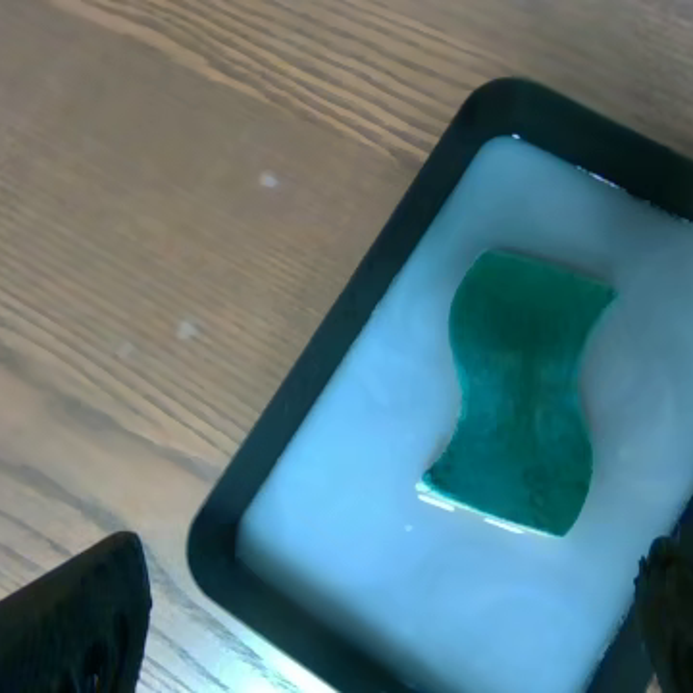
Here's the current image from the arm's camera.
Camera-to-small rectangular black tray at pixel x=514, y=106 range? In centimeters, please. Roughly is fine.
30
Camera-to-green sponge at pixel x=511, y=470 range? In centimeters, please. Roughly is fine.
26
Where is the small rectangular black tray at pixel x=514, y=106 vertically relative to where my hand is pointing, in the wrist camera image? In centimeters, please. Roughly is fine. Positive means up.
+4
